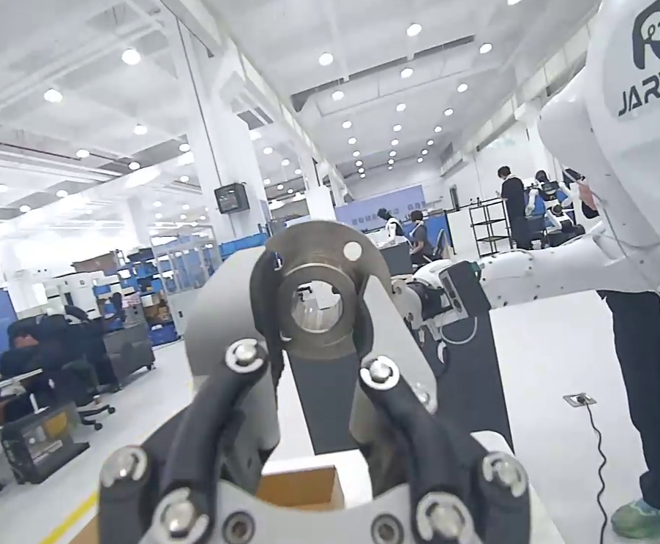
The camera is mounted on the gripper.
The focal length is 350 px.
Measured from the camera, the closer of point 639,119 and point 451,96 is point 639,119.
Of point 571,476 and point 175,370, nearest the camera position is point 571,476.
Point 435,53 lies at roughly 595 cm from the camera.
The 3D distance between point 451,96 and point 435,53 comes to 120 cm.
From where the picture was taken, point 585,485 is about 133 cm away.
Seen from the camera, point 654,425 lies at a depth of 100 cm.
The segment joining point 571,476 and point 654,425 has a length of 56 cm.
